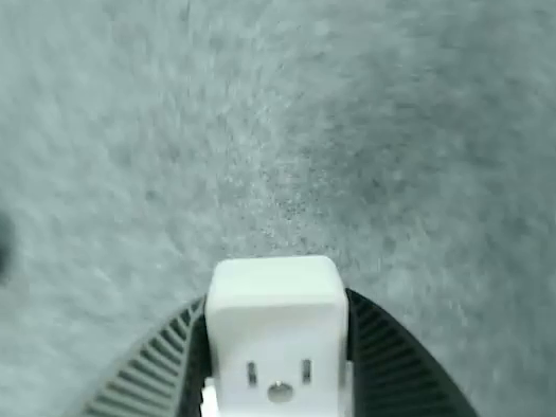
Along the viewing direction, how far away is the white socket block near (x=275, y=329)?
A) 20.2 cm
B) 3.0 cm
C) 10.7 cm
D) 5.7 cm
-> C)
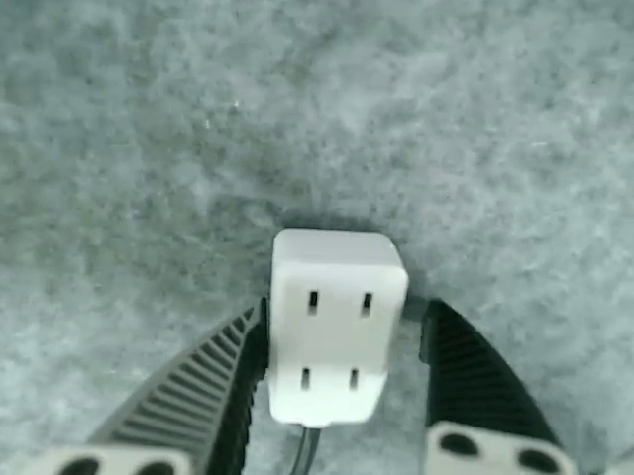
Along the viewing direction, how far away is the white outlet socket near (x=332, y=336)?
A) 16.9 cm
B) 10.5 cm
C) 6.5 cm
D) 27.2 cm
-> B)
